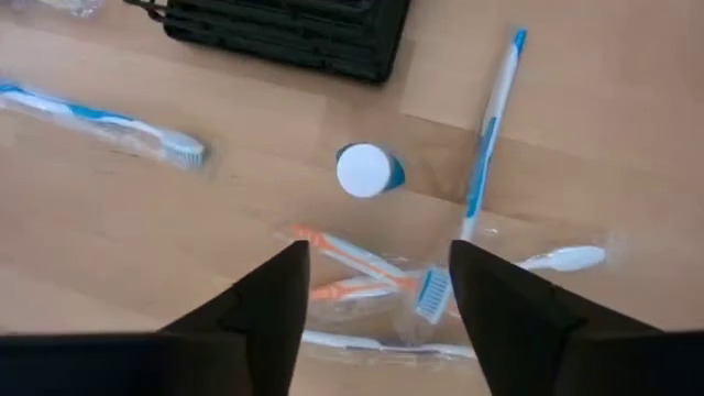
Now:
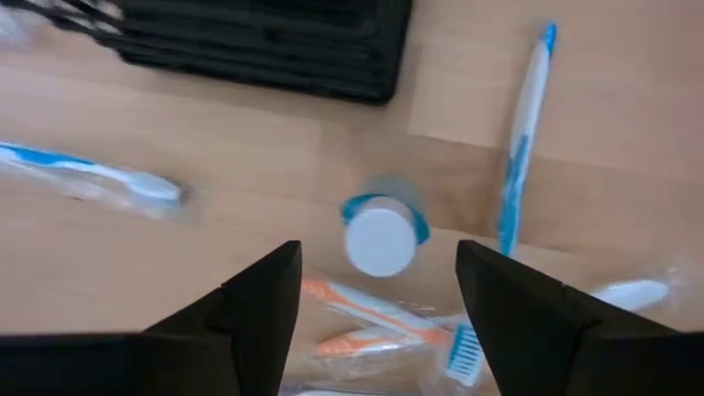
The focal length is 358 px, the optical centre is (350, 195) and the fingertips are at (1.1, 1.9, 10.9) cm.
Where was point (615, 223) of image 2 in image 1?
[566, 198]
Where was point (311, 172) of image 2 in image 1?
[315, 139]
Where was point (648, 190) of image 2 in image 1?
[594, 172]
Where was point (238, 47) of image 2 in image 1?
[264, 28]
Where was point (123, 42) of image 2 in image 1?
[170, 15]
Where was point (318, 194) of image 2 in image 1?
[320, 158]
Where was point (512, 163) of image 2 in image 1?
[482, 142]
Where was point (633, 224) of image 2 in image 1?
[580, 199]
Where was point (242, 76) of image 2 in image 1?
[265, 54]
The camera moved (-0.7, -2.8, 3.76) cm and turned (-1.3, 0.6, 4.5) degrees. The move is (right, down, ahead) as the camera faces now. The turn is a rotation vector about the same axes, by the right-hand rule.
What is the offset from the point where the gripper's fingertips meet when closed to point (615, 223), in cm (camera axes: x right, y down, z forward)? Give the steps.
In image 1: (566, 198)
Lens distortion: small
Without the rotation = (566, 198) rotated by (1.3, -0.6, -4.5) degrees = (560, 173)
Disparity in x = 560 − 615 = -55 px
Pixels from centre = 560 − 350 = 210 px
Depth = (focal length × move right − pixels from centre × move ahead) ÷ disparity = (358 × (-0.7) − 210 × 3.76) ÷ (-55) = (-250.6 − 789.6) ÷ (-55) = -1040.2 ÷ (-55) = 18.9 cm
Right of the camera ≈ 14.2 cm
Down from the camera ≈ 1.5 cm
From the fingertips = (right, down, depth) − fingertips = (14.2, 1.5, 18.9) − (1.1, 1.9, 10.9) = (13.1, -0.4, 8.0) cm
Between the fingers? no
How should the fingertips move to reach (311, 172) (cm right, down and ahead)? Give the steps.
In image 1: (315, 139)
Lens distortion: small
Without the rotation = (315, 139) rotated by (1.3, -0.6, -4.5) degrees = (306, 134)
Disparity in y = 134 − 172 = -38 px
Pixels from centre = 134 − 195 = -61 px
Depth = (focal length × move down − pixels from centre × move ahead) ÷ disparity = (358 × (-2.8) − (-61) × 3.76) ÷ (-38) = (-1002.4 − (-229.36)) ÷ (-38) = -773.04 ÷ (-38) = 20.3 cm
Right of the camera = (x − centre x) × depth ÷ focal length = (311 − 350) × 20.3 ÷ 358 = -2.2 cm
Down from the camera = (y − centre y) × depth ÷ focal length = (172 − 195) × 20.3 ÷ 358 = -1.3 cm
From the fingertips = (right, down, depth) − fingertips = (-2.2, -1.3, 20.3) − (1.1, 1.9, 10.9) = (-3.3, -3.2, 9.4) cm
Between the fingers? no
